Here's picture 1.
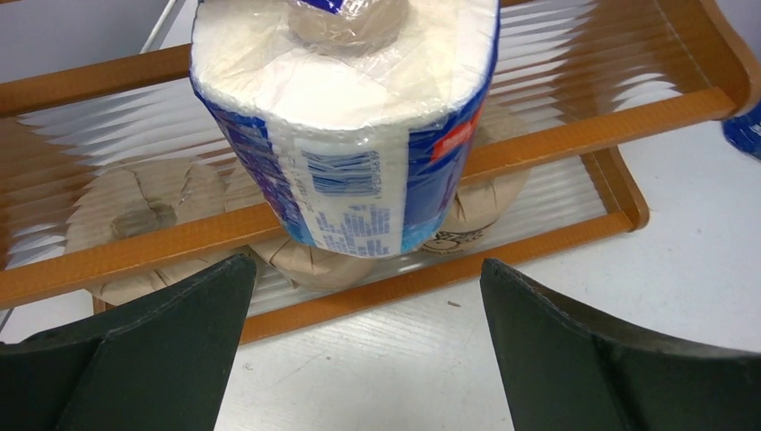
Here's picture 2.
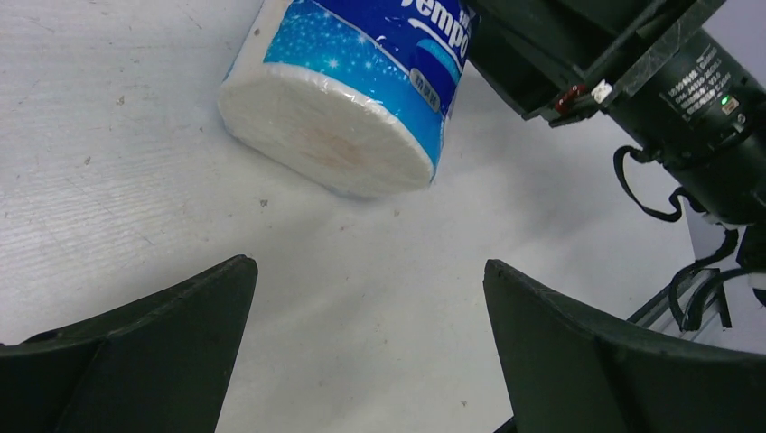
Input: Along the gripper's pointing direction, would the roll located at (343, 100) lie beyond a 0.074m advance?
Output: No
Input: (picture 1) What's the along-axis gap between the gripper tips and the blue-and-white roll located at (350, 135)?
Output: Around 0.007m
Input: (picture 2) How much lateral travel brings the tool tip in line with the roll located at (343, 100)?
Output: 0.010m left
